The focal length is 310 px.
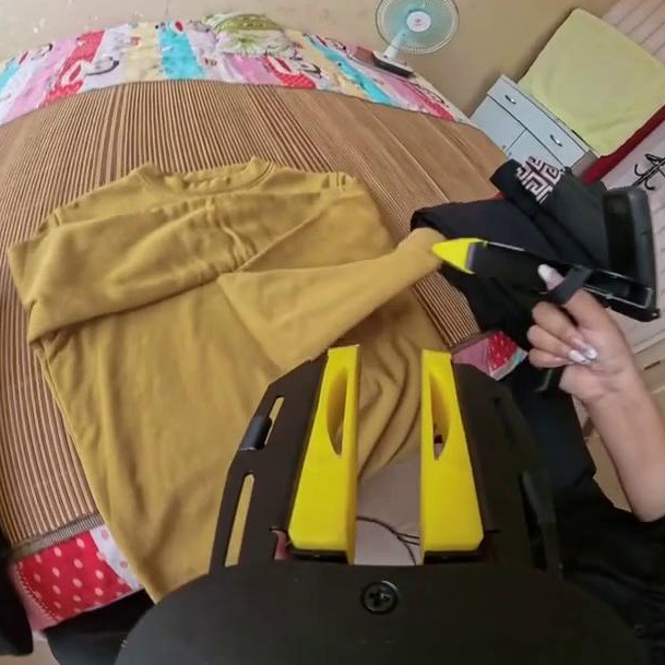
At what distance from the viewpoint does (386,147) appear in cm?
99.2

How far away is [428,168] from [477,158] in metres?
0.519

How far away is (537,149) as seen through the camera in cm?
221.4

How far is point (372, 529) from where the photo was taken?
1.188 m

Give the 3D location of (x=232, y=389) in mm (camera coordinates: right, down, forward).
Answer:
(-139, 74, 411)

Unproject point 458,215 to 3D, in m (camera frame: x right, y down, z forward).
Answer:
(0.297, -0.295, 0.689)

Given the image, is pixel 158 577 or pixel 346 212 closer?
pixel 158 577

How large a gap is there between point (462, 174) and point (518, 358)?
2.770 ft

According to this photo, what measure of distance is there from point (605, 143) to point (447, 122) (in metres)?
1.903

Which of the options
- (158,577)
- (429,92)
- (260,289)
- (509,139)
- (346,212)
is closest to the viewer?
(158,577)

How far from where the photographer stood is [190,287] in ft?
1.513

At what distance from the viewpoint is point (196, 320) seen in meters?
0.442

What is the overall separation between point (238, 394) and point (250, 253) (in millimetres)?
242

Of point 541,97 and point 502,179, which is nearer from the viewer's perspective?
point 502,179

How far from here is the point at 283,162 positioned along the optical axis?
75.9 centimetres

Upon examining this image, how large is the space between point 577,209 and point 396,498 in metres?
1.346

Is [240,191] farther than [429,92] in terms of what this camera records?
No

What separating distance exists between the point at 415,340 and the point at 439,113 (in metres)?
1.653

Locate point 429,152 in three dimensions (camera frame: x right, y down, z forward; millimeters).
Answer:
(367, -756, 1119)

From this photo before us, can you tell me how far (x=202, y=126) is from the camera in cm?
72.8

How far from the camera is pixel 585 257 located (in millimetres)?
633

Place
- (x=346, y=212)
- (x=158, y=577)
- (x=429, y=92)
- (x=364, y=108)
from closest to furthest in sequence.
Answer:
(x=158, y=577)
(x=346, y=212)
(x=364, y=108)
(x=429, y=92)

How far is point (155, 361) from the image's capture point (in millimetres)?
391
